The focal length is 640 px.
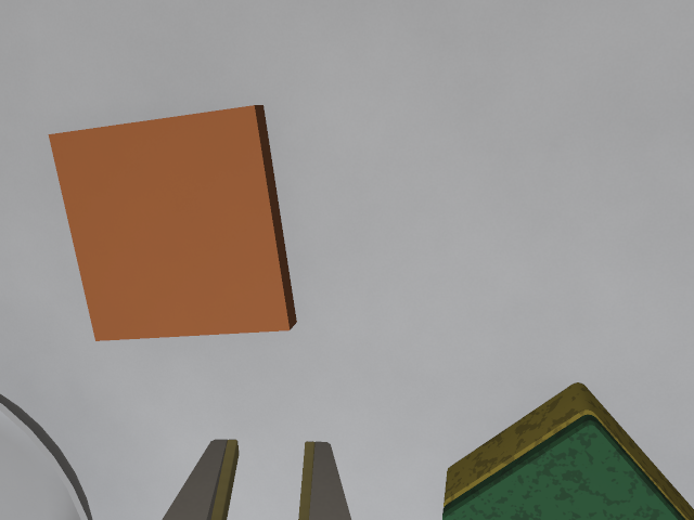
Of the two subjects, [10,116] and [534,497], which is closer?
[534,497]

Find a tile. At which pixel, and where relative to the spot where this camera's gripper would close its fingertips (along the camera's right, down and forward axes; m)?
(177, 225), offset (-0.048, -0.048, 0.112)

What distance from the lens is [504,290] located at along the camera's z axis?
0.732 feet

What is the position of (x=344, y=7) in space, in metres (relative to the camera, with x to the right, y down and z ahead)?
(-0.001, -0.084, 0.211)

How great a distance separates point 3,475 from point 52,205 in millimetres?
128

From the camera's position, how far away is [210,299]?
0.237m

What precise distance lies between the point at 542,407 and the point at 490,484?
35 millimetres

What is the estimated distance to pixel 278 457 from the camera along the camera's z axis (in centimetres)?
25.9

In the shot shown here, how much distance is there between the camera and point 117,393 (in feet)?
0.878

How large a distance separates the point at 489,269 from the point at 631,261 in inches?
1.82

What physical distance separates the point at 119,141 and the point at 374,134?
0.092 m

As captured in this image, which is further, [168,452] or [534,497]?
[168,452]

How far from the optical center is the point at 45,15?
23.4 cm

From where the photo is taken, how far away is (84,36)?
0.763ft

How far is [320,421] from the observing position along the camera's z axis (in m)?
0.251

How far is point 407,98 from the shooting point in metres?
0.214

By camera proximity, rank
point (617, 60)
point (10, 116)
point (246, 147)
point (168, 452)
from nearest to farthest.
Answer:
point (617, 60) < point (246, 147) < point (10, 116) < point (168, 452)

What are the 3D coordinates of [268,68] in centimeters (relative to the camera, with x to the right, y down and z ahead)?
(-2.7, -6.6, 22.2)
